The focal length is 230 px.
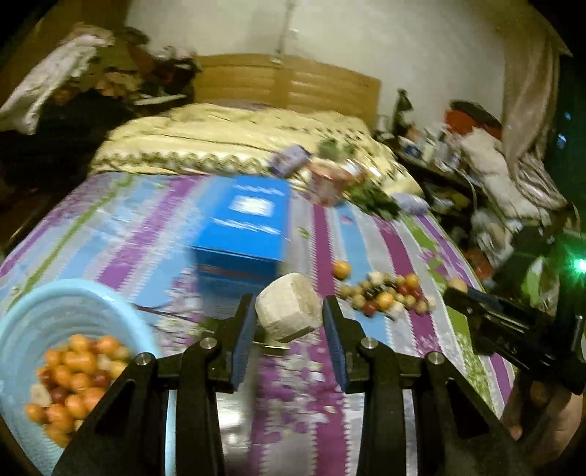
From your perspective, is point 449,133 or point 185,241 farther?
point 449,133

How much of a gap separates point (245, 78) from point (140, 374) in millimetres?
1840

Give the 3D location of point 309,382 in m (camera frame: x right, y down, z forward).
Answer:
(0.024, 0.193, 0.274)

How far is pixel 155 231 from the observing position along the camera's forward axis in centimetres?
46.2

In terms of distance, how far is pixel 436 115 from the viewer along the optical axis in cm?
142.8

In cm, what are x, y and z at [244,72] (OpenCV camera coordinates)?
(-35.9, -129.1, 130.6)

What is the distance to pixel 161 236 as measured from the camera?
45.4 centimetres

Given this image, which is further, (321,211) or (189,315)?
(321,211)

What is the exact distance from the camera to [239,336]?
0.078 metres

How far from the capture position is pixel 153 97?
42.85 inches

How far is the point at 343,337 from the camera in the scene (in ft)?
0.259

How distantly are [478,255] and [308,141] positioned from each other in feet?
4.311

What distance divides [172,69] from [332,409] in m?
1.913

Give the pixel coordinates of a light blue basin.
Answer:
(55, 330)

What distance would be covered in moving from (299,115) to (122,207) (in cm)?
111.9

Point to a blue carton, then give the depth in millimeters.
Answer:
(245, 227), 212 millimeters

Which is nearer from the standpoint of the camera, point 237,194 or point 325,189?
point 237,194

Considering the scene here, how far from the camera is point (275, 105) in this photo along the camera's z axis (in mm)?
1449

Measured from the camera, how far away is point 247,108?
51.43 inches
